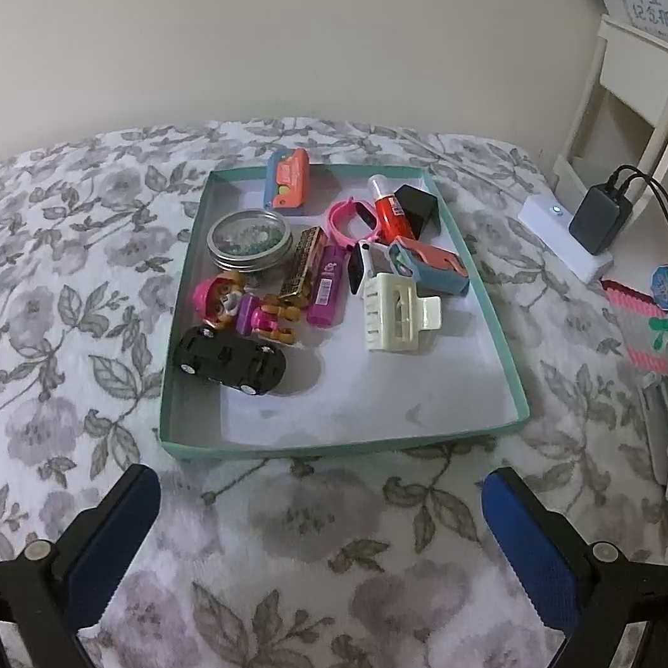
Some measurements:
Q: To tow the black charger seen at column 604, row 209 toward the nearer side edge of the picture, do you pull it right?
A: yes
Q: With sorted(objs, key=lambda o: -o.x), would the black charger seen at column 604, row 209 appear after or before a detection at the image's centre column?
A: before
